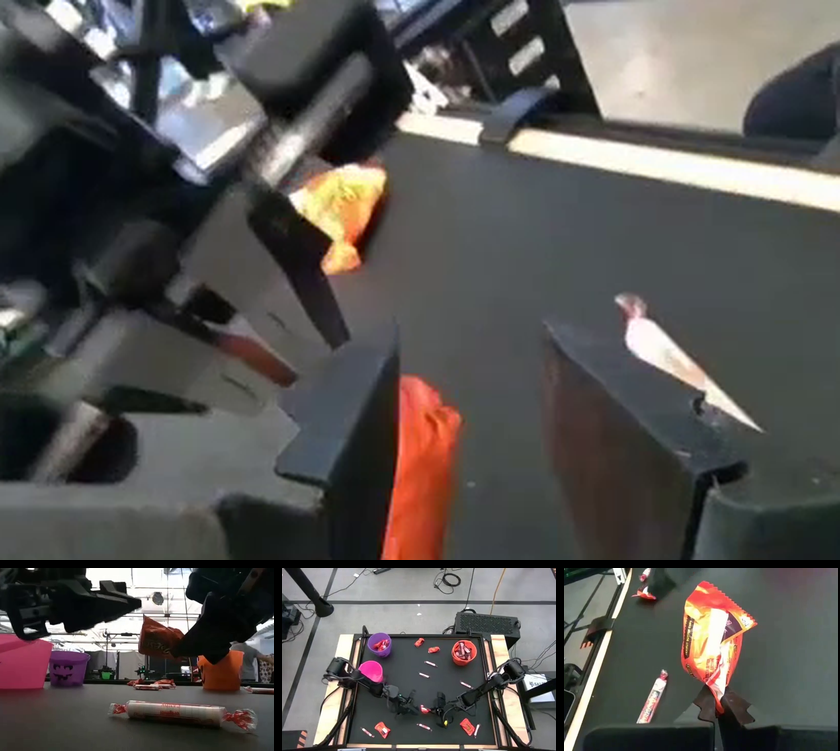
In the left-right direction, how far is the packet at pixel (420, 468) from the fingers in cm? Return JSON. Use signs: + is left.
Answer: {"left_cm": 0.9}
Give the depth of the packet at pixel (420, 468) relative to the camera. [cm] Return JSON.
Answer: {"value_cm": 14.0}
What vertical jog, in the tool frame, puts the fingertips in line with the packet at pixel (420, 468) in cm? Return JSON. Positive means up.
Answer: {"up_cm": -3.8}
